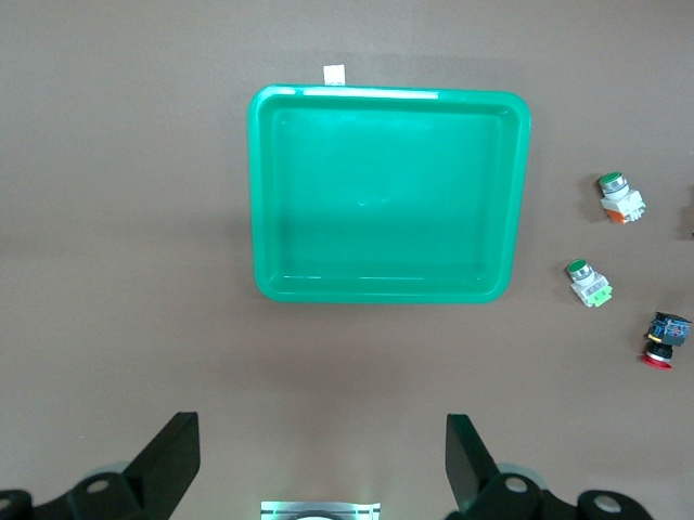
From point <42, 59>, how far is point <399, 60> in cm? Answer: 41.0
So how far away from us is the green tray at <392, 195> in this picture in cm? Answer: 54.0
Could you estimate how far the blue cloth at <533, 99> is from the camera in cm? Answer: Not in this picture
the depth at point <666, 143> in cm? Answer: 53.5
